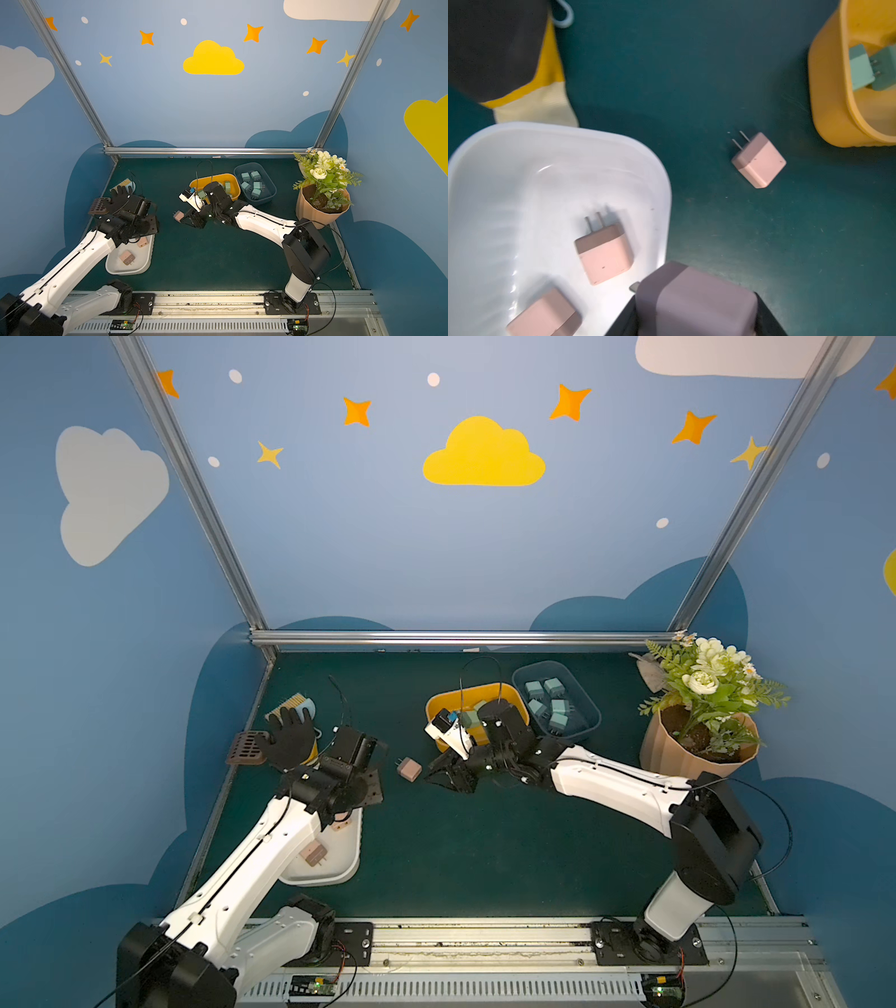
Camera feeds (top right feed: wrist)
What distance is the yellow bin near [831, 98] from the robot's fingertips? 22.1 cm.
